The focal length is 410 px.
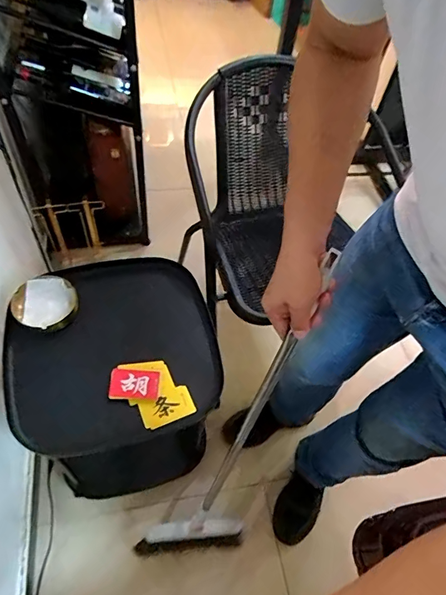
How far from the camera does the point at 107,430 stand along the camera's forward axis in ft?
2.329

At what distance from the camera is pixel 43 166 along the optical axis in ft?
4.239

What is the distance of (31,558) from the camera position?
0.963 metres

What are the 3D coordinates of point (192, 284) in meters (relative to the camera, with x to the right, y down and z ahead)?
(-0.065, -0.027, 0.873)

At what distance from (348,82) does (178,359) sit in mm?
549

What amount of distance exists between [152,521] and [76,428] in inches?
21.11

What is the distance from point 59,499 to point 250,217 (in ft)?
2.999

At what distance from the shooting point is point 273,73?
3.549 feet

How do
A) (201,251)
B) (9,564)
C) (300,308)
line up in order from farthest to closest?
(201,251) → (9,564) → (300,308)

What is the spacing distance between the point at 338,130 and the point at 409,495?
991 millimetres

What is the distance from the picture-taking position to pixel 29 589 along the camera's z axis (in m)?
0.950

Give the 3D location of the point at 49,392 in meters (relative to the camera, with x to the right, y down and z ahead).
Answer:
(-0.305, 0.167, 0.718)

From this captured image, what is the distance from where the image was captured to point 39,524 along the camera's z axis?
40.23 inches

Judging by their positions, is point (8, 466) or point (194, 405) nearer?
point (194, 405)

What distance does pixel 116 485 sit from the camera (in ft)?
3.495

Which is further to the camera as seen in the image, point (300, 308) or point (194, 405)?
point (194, 405)

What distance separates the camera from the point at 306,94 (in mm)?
453

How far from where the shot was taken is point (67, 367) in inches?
29.47

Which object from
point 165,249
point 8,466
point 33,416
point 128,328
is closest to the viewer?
point 33,416

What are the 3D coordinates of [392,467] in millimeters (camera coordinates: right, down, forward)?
(326, 327, 787)

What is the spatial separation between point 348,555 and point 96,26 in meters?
1.476

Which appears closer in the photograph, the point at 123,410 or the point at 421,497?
the point at 123,410

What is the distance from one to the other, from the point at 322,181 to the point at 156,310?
0.472m
